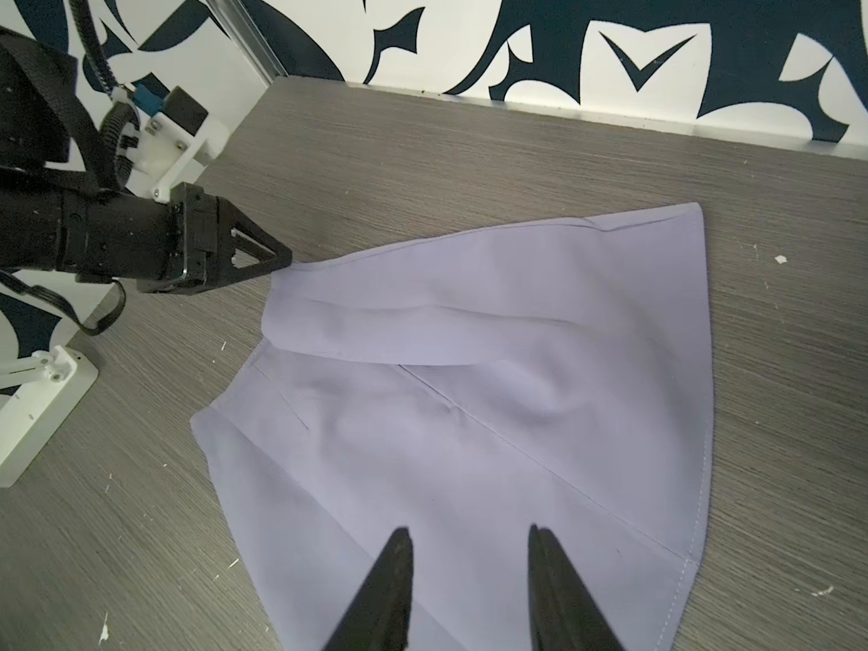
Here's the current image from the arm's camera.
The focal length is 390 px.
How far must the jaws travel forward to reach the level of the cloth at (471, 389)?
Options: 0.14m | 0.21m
0.21m
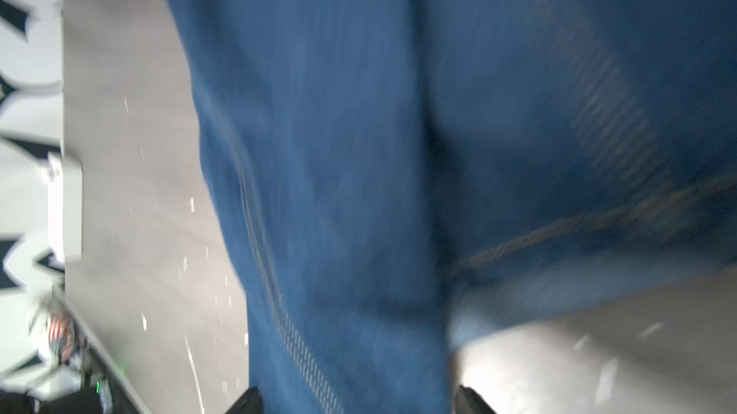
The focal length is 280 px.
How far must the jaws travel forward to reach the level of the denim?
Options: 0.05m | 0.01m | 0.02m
0.05m
